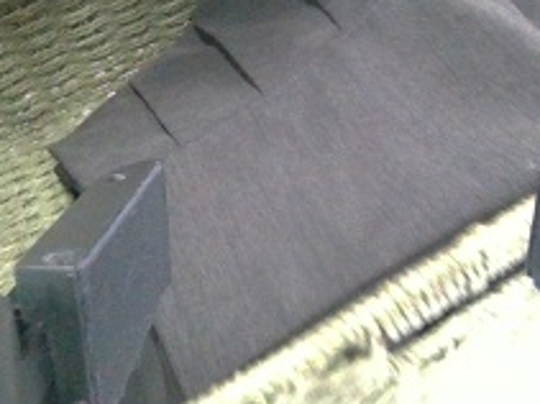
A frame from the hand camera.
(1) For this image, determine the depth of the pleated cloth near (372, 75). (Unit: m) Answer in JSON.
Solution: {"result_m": 0.242}
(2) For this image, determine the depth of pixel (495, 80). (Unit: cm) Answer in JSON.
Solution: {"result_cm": 21.5}
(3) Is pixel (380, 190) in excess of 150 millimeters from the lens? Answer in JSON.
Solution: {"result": true}
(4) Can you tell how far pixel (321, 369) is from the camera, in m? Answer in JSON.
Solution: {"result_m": 0.130}
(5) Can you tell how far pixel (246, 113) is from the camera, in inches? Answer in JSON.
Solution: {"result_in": 9.9}
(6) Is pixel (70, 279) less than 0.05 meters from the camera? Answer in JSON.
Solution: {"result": false}
